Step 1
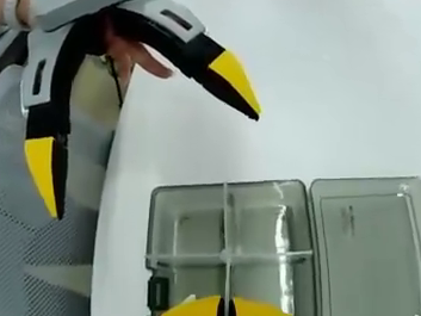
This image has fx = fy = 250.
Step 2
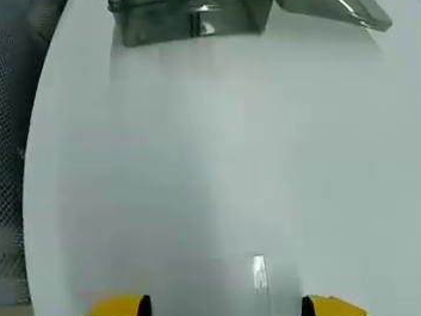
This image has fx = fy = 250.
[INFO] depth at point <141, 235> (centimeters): 12.8
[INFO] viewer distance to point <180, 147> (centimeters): 14.7
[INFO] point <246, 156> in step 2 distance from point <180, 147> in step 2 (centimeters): 3.8
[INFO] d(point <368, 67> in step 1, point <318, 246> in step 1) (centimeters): 27.1
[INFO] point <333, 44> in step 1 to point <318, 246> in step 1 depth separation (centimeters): 16.3
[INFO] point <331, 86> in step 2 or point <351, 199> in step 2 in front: point <351, 199> in step 2
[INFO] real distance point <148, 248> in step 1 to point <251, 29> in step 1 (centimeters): 34.6
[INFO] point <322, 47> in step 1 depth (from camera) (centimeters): 31.3
